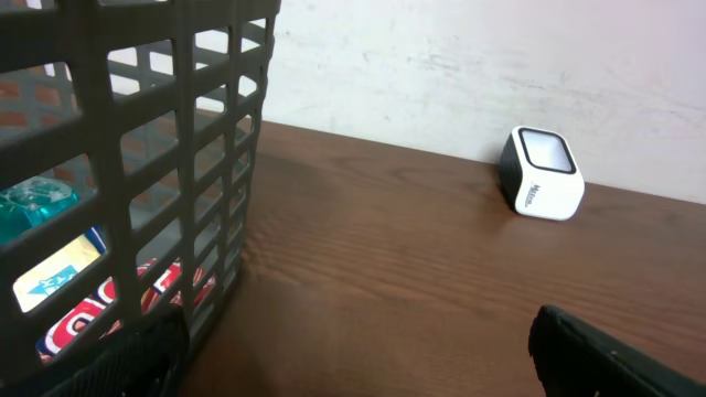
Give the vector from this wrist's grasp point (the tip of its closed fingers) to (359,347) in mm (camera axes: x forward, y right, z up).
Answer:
(175, 3, -79)

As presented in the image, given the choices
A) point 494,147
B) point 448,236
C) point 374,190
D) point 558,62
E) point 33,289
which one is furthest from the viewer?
point 494,147

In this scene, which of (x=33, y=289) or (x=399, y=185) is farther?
(x=399, y=185)

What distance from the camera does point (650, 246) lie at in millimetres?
466

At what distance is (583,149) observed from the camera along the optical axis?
582mm

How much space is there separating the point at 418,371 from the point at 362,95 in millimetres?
428

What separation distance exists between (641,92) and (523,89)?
0.17 metres

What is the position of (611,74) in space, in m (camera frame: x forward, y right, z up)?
(0.521, 0.377, 0.183)

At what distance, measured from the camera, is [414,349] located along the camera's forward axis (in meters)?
0.28

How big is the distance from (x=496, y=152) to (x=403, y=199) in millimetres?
238

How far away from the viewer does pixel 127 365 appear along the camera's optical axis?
0.249 ft

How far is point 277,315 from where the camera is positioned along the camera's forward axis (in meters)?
0.28

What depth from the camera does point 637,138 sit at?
1.855ft

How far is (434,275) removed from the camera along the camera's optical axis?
0.35m

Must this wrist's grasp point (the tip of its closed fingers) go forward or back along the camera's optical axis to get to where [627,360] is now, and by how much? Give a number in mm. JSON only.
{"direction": "back", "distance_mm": 30}

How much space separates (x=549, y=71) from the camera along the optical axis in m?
0.53

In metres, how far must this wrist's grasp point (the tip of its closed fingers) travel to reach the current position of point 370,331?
0.20

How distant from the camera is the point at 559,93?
542mm

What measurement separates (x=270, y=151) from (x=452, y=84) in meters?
0.29

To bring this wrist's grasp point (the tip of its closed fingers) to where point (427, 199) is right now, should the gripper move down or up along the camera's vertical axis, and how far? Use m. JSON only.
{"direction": "up", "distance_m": 0.034}

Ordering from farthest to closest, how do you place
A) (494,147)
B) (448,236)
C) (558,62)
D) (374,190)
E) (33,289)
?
(494,147) > (558,62) > (374,190) > (448,236) > (33,289)

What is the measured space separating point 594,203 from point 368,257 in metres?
0.40

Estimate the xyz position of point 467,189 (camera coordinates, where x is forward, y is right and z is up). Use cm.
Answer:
(51.6, 16.0, 1.4)

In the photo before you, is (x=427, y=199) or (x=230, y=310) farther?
(x=427, y=199)

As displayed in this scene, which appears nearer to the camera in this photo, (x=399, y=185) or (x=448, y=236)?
(x=448, y=236)

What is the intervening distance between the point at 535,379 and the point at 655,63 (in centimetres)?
50.2

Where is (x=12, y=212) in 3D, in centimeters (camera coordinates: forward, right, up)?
(24.4, -23.6, -0.9)
